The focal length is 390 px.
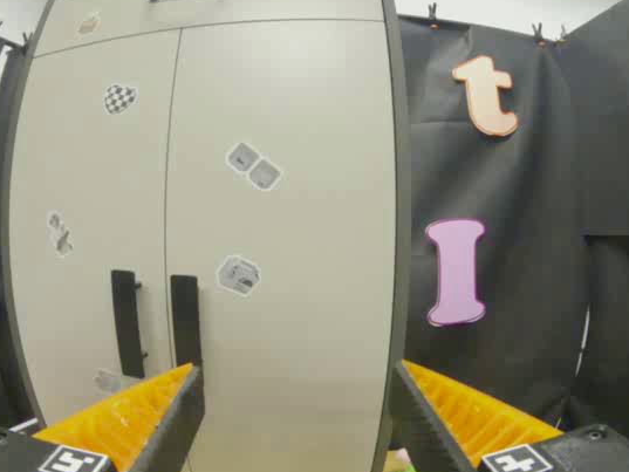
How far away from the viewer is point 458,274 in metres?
0.948

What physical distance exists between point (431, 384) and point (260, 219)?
0.972 ft

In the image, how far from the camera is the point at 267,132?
0.392m

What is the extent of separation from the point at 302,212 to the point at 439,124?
0.741 meters

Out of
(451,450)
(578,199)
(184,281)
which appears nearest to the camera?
(451,450)

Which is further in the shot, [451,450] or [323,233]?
[323,233]

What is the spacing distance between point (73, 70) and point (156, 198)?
0.256 metres

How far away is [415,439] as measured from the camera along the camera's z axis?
109 millimetres

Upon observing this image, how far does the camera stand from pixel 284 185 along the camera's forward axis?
0.392m

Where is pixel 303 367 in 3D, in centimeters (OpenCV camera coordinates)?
(-1.0, 16.8, 40.1)

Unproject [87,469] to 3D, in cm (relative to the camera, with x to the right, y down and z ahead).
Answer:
(-5.2, 6.3, 6.0)

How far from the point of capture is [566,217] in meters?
0.946

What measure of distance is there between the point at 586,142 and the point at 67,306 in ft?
4.357

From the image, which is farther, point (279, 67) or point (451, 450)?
point (279, 67)

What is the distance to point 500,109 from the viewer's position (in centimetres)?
96.1

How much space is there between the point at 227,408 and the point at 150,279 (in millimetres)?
200

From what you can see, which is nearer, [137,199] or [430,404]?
[430,404]

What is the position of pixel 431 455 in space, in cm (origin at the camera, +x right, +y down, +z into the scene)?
(3.7, 7.6, 9.3)

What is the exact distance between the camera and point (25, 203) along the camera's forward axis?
0.386 metres

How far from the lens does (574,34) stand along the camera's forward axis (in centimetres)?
85.6

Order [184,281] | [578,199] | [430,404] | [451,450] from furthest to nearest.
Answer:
1. [578,199]
2. [184,281]
3. [430,404]
4. [451,450]

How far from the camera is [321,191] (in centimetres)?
39.2

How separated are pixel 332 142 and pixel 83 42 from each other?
15.54 inches
